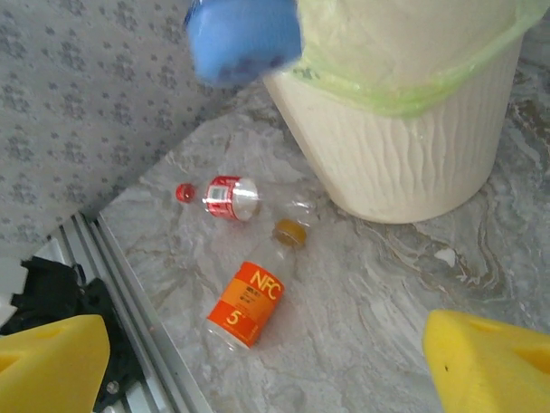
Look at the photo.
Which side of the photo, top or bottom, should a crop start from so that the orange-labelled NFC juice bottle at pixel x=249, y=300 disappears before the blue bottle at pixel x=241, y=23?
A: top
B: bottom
B
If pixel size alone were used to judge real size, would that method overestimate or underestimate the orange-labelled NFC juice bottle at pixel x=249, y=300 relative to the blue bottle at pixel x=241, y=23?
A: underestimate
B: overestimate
A
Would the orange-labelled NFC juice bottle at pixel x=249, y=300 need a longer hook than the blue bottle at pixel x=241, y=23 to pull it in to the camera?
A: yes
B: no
A
